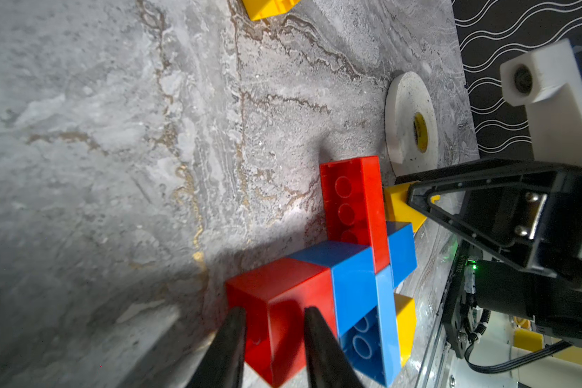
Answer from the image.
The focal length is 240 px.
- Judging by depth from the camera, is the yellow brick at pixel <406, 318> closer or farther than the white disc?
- closer
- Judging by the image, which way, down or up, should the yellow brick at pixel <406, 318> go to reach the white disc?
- up
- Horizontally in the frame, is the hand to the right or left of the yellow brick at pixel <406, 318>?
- left
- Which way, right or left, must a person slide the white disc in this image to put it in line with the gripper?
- left
